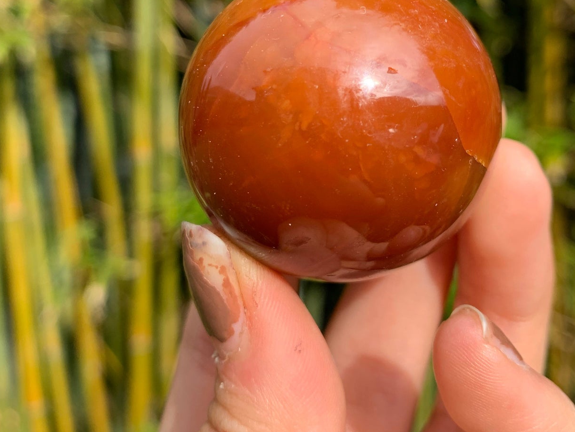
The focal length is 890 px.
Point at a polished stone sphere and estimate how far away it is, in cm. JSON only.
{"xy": [338, 119], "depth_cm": 13.0}
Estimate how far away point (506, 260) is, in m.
0.17
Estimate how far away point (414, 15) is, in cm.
13.7
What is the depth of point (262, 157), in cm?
13.2
